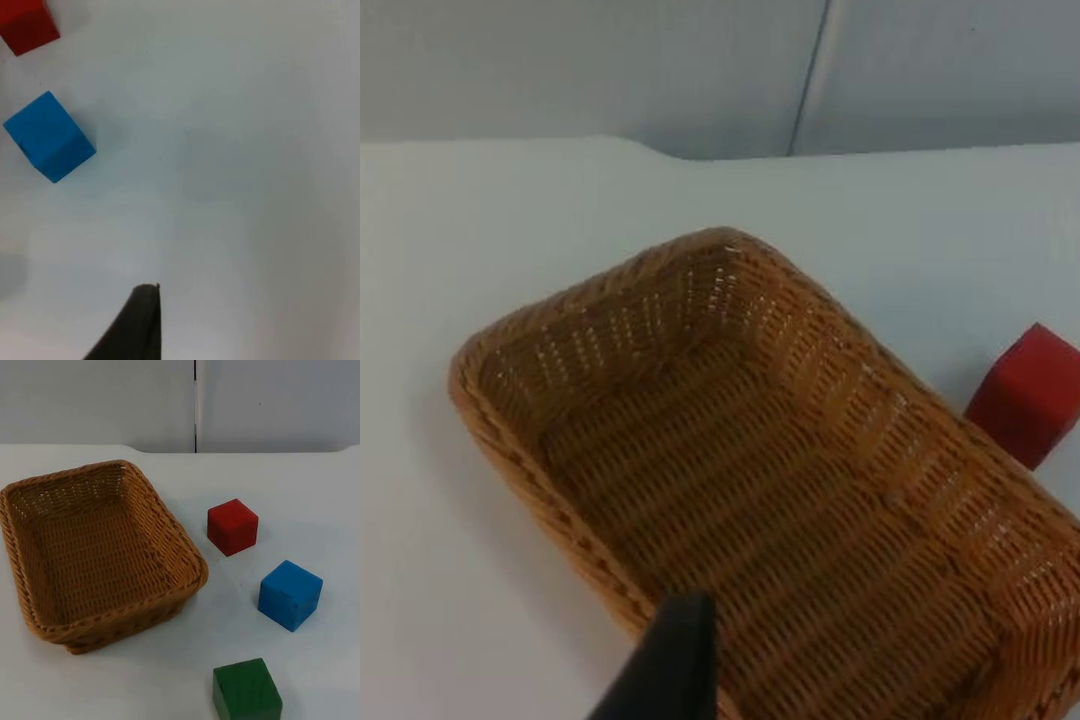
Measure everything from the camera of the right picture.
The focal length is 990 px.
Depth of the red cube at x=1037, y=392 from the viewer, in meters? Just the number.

0.525

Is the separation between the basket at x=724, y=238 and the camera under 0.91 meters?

yep

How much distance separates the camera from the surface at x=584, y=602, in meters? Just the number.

0.462

